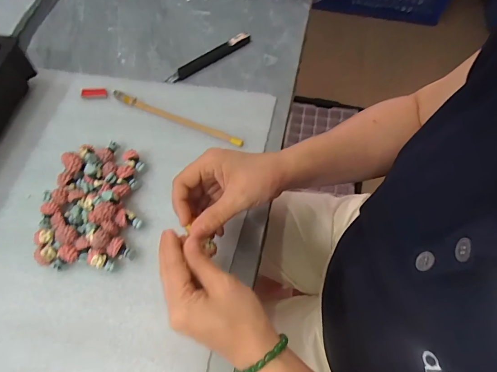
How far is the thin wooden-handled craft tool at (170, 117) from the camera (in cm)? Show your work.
Edges: (112, 94), (243, 144)
True size parallel to the image plane ≈ 17.7 cm
Size in the image = √((243 - 112)² + (144 - 94)²) = 140 px
Focal length ≈ 320 px
Distance from the camera = focal length × true size / size in the image = 320 × 17.7 / 140 = 40.5 cm
